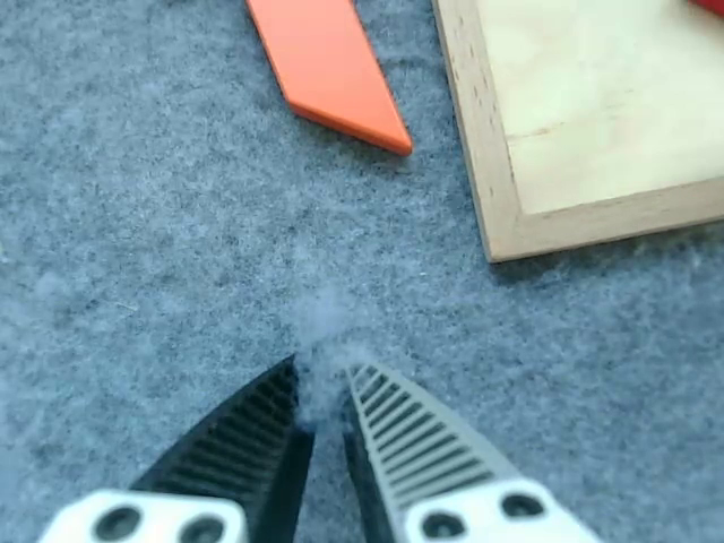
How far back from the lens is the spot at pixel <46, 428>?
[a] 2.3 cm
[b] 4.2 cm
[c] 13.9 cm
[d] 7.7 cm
c
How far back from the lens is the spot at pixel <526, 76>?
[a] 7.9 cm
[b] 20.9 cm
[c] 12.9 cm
c
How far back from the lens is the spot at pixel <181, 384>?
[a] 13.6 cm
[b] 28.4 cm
a
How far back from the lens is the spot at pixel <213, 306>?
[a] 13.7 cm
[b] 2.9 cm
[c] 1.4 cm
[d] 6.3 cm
a
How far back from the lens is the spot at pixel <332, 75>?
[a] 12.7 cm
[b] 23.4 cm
a
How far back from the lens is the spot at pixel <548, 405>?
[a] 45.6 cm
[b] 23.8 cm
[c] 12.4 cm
c
